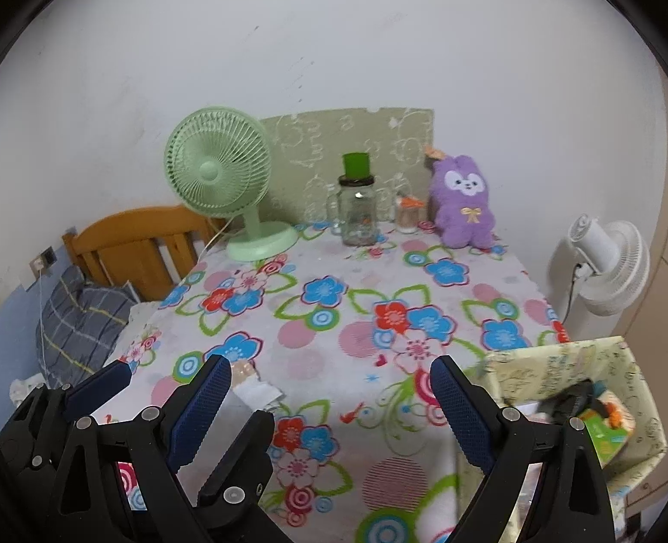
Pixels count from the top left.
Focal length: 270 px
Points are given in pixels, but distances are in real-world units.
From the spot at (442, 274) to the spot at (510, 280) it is 133 millimetres.
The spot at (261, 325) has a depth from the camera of 372 millimetres.
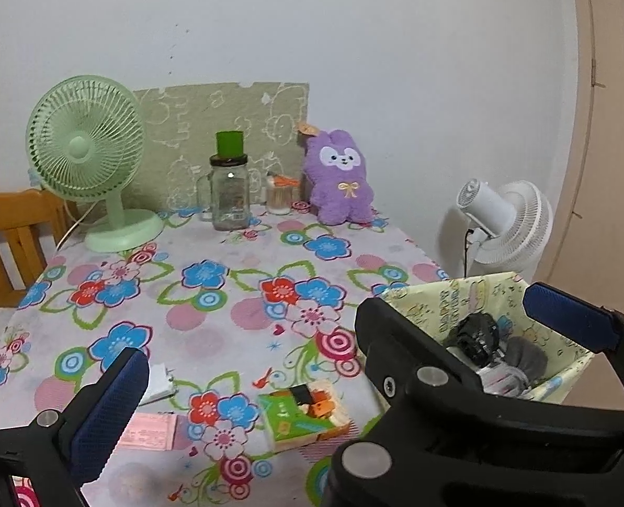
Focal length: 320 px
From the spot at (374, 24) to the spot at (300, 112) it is 293 millimetres.
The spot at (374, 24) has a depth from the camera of 606 millimetres.
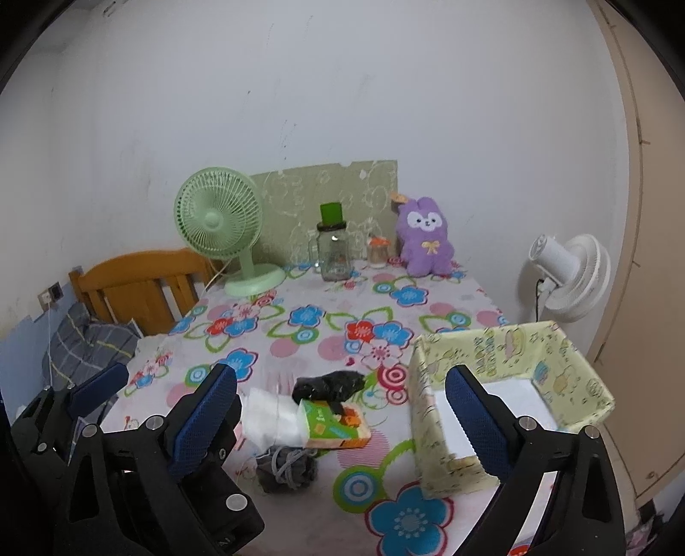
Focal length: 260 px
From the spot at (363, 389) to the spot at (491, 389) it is 173 millimetres.
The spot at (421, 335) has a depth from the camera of 271 millimetres.
